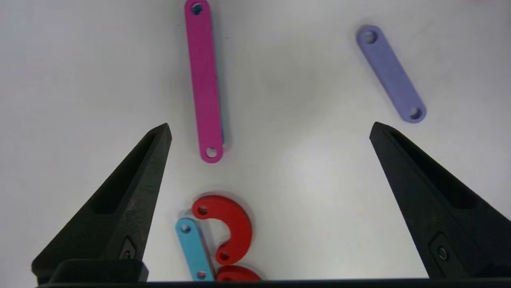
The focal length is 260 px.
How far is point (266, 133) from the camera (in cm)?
22.6
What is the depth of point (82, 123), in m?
0.24
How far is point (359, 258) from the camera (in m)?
0.24
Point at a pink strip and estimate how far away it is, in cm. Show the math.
Location: (199, 29)
Opposite edges: (192, 82), (216, 79)
Size in the image = sqrt((216 - 192)**2 + (82 - 79)**2) = 24 px
Actual size ~ 2.0 cm
Depth = focal length * actual size / size in the image = 260 * 2.0 / 24 = 21.7 cm
